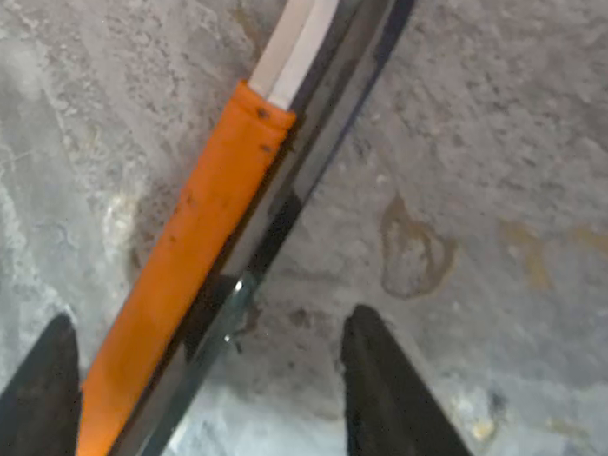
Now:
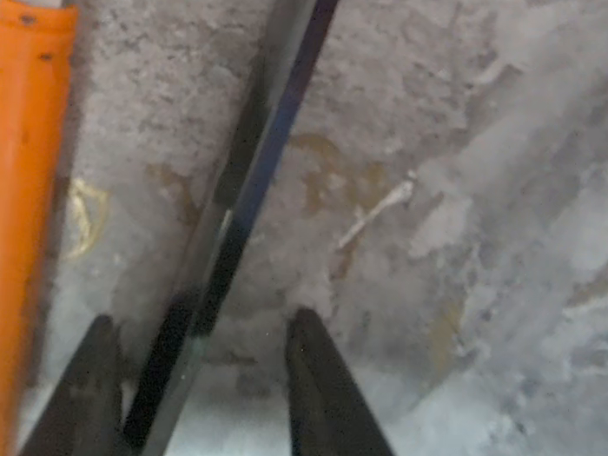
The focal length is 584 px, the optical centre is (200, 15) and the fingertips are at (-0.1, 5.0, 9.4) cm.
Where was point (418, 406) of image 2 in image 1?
out of view
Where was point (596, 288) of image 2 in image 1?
out of view
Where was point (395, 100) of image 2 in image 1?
out of view
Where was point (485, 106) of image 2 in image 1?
out of view
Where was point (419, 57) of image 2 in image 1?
out of view
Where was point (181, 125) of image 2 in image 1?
[540, 188]
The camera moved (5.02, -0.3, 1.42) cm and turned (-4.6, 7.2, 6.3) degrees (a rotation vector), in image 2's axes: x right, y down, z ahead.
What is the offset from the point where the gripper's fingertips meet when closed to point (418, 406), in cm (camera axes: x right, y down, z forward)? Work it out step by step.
Match in image 1: out of view, so can't triangulate
Depth ≈ 9.8 cm
Right of the camera ≈ 3.7 cm
Down from the camera ≈ 6.2 cm
Offset = (right, down, depth) - fingertips = (3.7, 6.2, 9.8) - (-0.1, 5.0, 9.4) = (3.8, 1.2, 0.4) cm
Between the fingers? maybe
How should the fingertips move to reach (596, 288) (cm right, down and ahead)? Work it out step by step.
Match in image 1: out of view, so can't triangulate
Depth ≈ 9.3 cm
Right of the camera ≈ 6.4 cm
Down from the camera ≈ 4.1 cm
Offset = (right, down, depth) - fingertips = (6.4, 4.1, 9.3) - (-0.1, 5.0, 9.4) = (6.5, -0.9, -0.1) cm
Between the fingers? no
